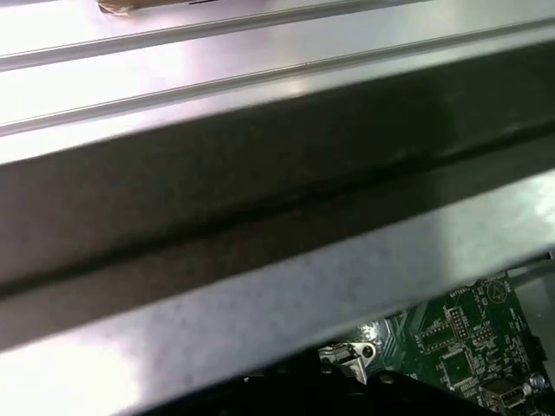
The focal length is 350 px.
Operator: Depth reading at pixel [288, 18]?
Robot: 22.1cm
Operator: Depth reading at pixel [253, 91]?
Robot: 20.6cm
Operator: Depth reading at pixel [180, 60]?
Robot: 20.2cm
Operator: Depth reading at pixel [73, 110]?
Robot: 18.5cm
Operator: Depth reading at pixel [310, 44]?
Robot: 21.8cm
Operator: Depth reading at pixel [347, 346]?
Robot: 17.1cm
